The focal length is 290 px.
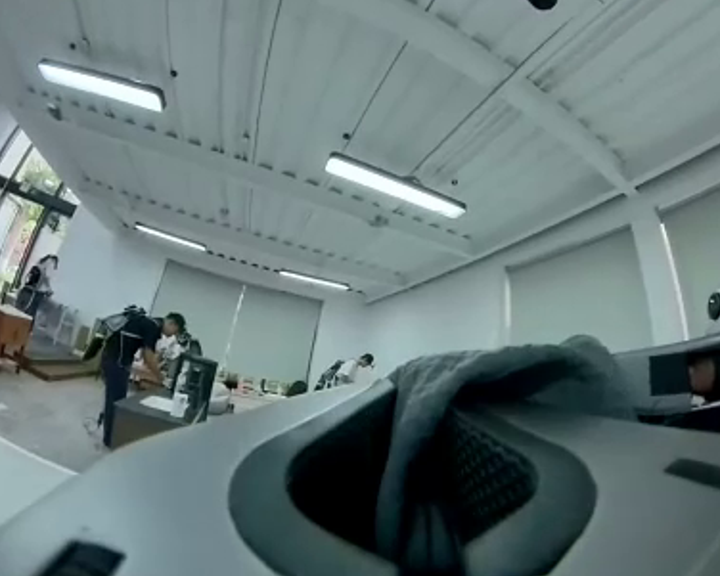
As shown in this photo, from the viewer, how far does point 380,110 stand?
1.771m

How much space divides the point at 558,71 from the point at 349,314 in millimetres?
4589

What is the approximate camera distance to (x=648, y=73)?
0.904 meters

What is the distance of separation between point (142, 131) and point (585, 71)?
144.90 inches

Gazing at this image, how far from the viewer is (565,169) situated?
1892 mm

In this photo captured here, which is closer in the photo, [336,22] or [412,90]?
[336,22]

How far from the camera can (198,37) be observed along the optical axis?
135.1 centimetres

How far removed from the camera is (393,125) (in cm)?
188.6

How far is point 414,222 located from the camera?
10.285 feet

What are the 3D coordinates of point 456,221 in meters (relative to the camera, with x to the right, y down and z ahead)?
(1.073, -0.733, 3.035)

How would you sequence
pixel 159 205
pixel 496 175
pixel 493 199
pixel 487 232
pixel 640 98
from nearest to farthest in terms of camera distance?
pixel 640 98 → pixel 496 175 → pixel 493 199 → pixel 487 232 → pixel 159 205

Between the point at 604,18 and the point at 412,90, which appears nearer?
the point at 604,18

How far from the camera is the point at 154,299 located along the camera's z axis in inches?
190.03

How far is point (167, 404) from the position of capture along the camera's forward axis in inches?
73.92

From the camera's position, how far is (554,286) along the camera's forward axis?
258.9 cm

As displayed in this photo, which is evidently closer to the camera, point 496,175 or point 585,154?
point 585,154

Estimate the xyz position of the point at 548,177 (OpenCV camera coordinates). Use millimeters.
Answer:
(1615, -919, 2037)

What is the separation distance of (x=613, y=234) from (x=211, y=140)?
3839mm

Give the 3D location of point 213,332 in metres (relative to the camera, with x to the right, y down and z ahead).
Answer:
(-2.647, 0.845, 5.150)

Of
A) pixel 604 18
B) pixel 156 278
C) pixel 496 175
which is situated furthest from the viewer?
pixel 156 278

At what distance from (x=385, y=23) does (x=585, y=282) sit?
8.807 ft

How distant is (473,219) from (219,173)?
2.665 meters

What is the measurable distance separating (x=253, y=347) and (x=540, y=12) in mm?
5853
